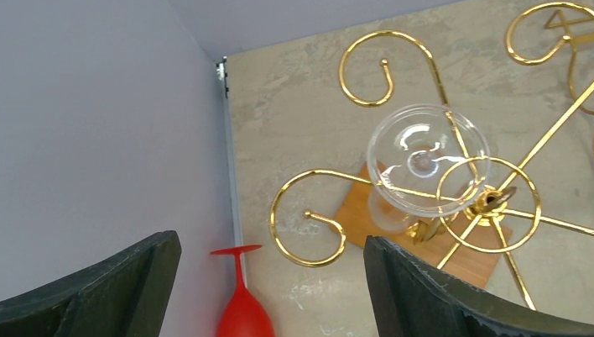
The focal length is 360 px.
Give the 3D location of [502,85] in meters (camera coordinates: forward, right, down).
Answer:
(0.531, 0.299, -0.121)

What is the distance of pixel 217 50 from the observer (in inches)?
23.85

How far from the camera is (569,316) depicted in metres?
0.451

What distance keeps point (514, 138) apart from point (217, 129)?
0.445 metres

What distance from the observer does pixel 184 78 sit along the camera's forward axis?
51.4 cm

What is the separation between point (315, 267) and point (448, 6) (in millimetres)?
454

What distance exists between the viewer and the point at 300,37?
0.606 metres

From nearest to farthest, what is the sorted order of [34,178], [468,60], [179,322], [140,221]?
[34,178] < [140,221] < [179,322] < [468,60]

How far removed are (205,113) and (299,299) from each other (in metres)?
0.314

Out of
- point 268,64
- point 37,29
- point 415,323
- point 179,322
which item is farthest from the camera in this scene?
point 268,64

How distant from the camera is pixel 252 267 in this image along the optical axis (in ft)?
1.738

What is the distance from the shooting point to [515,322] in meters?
0.062

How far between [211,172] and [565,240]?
491 mm

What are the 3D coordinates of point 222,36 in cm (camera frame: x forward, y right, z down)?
(57.8, -12.1, -21.3)

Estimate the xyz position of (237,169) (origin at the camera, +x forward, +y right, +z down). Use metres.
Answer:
(0.570, -0.094, 0.001)

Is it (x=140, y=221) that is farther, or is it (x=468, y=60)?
(x=468, y=60)

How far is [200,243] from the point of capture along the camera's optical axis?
18.47 inches

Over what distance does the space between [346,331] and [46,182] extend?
40.1cm

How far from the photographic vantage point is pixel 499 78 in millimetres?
534

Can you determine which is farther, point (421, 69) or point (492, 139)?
point (421, 69)

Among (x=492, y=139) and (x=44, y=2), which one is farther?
(x=492, y=139)

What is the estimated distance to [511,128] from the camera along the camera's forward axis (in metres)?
0.515

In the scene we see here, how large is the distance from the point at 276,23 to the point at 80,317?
1.830 feet
